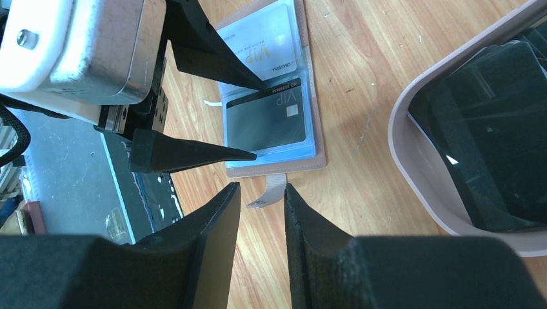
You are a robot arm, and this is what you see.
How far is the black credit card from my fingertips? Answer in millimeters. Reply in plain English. From the fingertips, the distance to the black credit card comes to 110 mm.
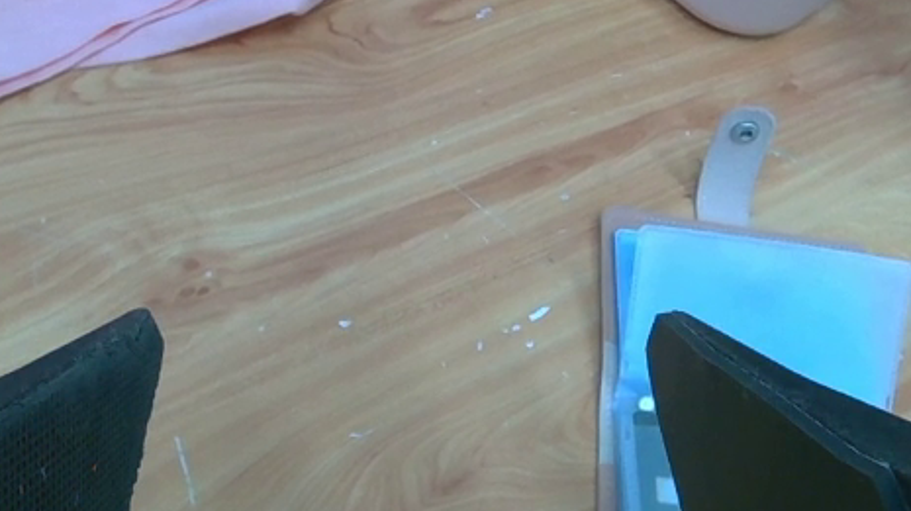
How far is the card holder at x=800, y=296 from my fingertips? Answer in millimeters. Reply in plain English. From the fingertips, the distance to the card holder comes to 199 mm.
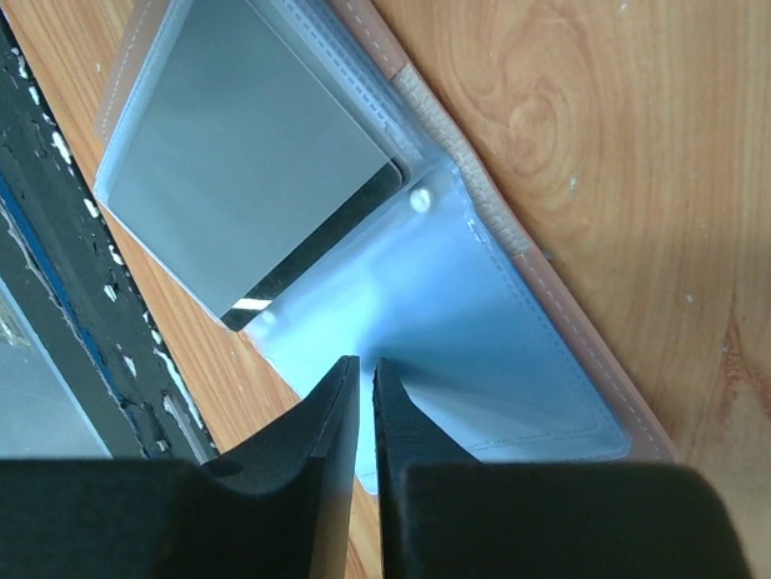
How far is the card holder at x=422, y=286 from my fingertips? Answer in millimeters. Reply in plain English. From the fingertips, the distance to the card holder comes to 34 mm.
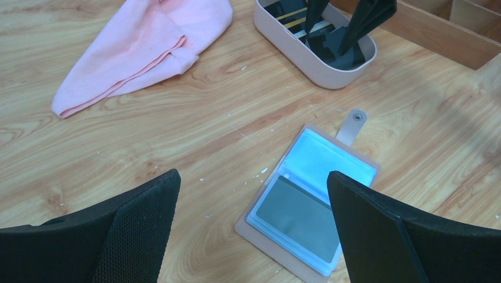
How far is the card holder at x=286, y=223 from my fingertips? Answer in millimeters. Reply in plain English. From the fingertips, the distance to the card holder at x=286, y=223 comes to 126 mm.
